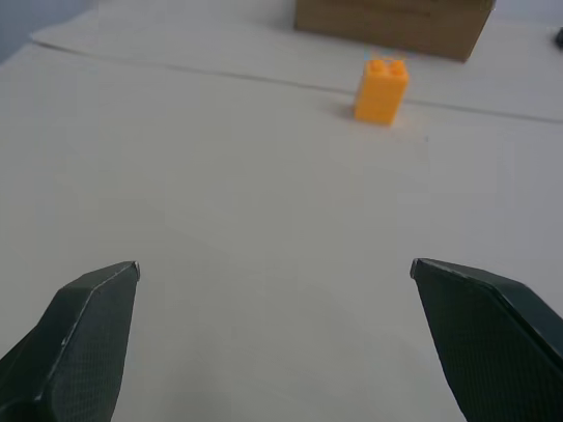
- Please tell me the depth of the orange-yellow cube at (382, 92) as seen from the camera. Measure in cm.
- 30.6 centimeters.
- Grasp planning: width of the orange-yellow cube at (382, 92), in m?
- 0.033 meters.
